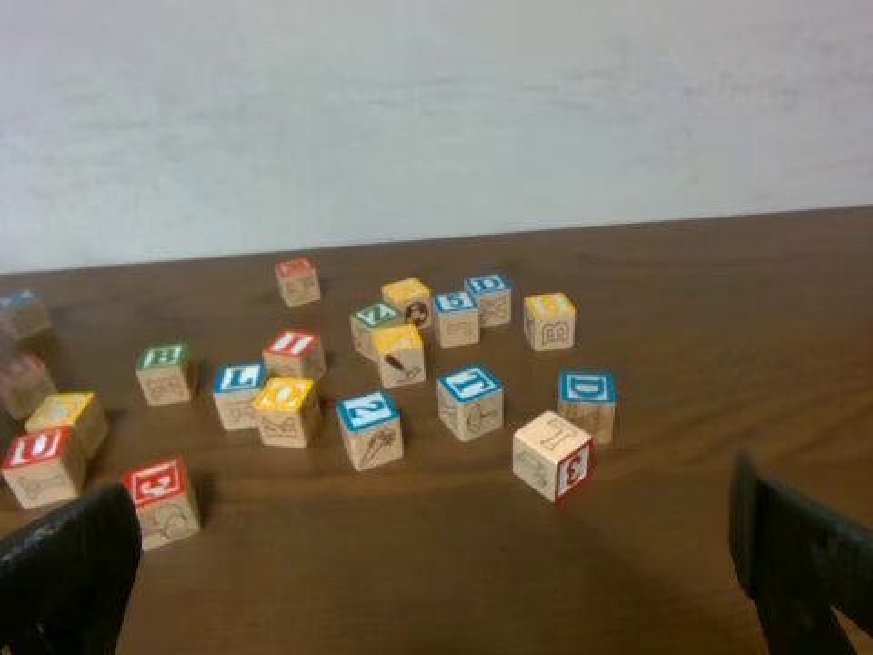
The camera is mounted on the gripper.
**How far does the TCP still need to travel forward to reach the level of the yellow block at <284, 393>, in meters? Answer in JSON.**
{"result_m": 0.231}

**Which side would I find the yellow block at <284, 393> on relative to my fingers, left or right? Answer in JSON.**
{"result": "left"}

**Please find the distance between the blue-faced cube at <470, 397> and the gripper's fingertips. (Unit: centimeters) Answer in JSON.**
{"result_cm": 24.8}

